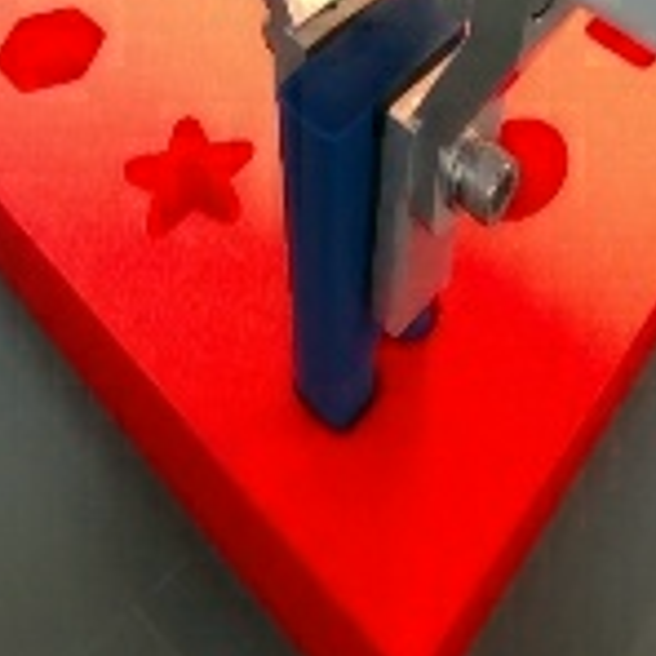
- the point at (352, 547) camera distance (cm): 15
- camera-nearest of the point at (485, 339) and the point at (622, 472): point at (485, 339)
- camera-to-point at (485, 246) distance (cm): 19
- the point at (401, 356) depth value (cm): 17
